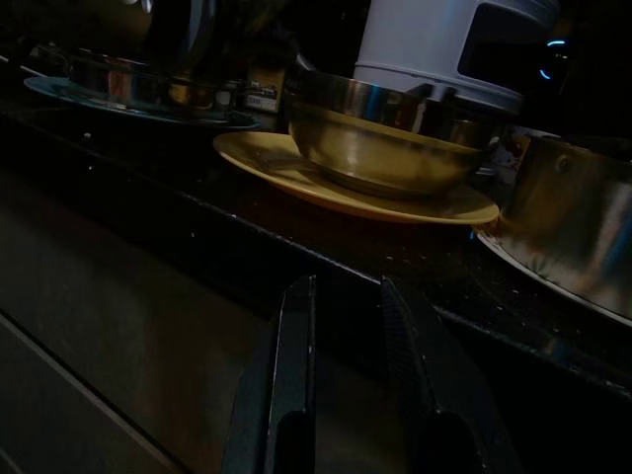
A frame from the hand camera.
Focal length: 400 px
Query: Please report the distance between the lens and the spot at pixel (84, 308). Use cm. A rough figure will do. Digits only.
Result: 35
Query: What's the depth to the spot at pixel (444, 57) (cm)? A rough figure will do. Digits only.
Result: 46
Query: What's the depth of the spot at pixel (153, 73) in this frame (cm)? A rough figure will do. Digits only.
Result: 37
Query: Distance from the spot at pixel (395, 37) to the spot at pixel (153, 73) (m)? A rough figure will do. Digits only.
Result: 0.29
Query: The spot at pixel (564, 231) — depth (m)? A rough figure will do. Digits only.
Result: 0.20
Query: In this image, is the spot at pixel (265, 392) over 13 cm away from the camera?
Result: no
